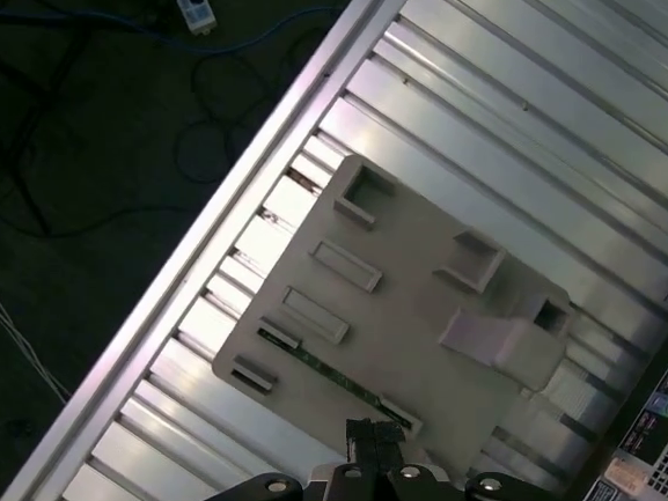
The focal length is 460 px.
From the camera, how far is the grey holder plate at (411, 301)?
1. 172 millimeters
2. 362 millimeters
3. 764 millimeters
2.

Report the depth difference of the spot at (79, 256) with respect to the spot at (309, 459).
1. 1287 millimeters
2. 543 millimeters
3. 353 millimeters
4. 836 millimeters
4.

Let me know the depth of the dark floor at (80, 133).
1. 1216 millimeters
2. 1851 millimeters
1.

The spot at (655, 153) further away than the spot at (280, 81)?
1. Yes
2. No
2.

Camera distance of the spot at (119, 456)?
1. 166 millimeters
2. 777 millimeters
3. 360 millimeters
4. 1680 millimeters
3.

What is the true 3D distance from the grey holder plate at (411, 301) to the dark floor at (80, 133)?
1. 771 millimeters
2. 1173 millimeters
2.

